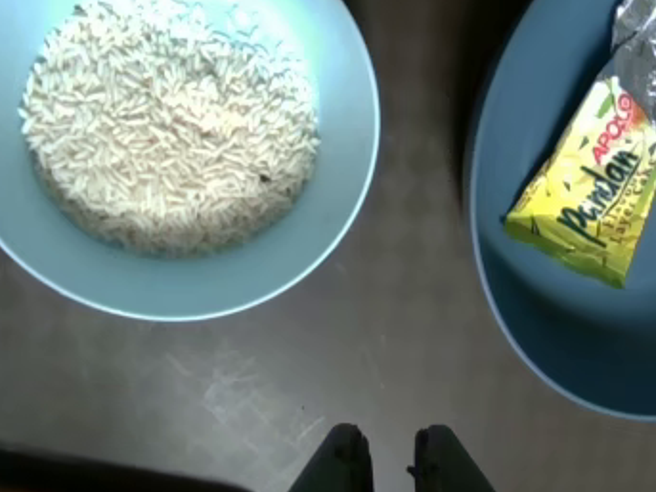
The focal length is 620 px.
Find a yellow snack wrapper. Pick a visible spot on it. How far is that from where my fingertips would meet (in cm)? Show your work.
Where the fingertips would meet: pixel (378, 457), depth ≈ 9.5 cm
Yellow snack wrapper: pixel (578, 215), depth ≈ 25.9 cm
Forward = object depth - fingertip depth = 25.9 - 9.5 = 16.4 cm
Right of the fingertips ≈ 8.2 cm
Down from the fingertips ≈ -4.3 cm
Total distance = √(forward² + right² + down²) = √(16.4² + 8.2² + (-4.3)²) = 18.8 cm
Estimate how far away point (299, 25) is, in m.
0.211
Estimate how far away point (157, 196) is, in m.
0.211
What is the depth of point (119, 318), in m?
0.234
